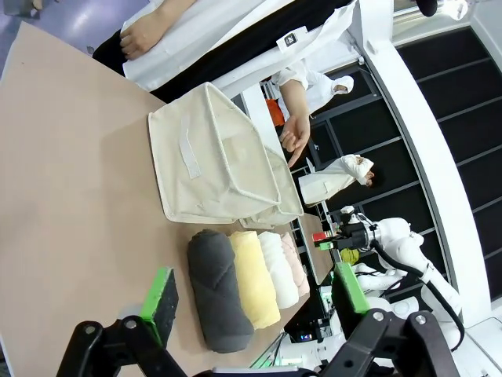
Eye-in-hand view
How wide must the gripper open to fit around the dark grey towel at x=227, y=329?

about 7 cm

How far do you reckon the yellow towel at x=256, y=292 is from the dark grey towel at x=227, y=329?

about 16 cm

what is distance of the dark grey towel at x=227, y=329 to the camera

about 41 cm

